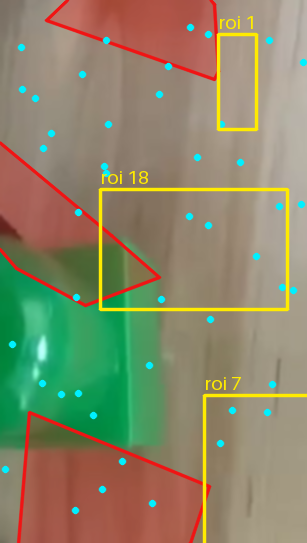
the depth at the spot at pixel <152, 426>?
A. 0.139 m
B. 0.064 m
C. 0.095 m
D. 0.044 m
C
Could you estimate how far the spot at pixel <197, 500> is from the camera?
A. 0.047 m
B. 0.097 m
B
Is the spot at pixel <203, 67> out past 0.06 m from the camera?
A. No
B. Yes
B
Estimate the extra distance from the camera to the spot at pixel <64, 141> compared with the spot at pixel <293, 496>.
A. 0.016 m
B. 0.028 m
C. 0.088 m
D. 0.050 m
B
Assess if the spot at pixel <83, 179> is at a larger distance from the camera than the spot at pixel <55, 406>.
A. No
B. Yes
B
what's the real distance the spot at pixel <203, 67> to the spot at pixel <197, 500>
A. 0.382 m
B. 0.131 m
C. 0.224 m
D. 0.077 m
D
